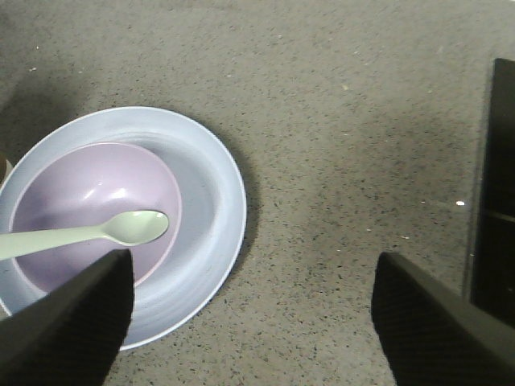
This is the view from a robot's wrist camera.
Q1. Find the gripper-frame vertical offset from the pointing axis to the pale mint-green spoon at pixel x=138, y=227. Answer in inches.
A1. down by 3.7in

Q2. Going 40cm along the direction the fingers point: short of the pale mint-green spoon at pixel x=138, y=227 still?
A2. nope

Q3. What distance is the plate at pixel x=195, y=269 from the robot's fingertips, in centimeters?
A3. ~23.2cm

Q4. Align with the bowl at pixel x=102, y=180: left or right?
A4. left

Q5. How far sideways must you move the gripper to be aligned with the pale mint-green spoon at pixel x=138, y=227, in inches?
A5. left by 4.0in

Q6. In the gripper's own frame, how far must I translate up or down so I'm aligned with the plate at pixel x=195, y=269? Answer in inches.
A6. down by 4.9in

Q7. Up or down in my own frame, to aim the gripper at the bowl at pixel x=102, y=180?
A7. down

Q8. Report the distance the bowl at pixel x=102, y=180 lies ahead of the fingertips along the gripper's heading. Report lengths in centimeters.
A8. ~24.6cm

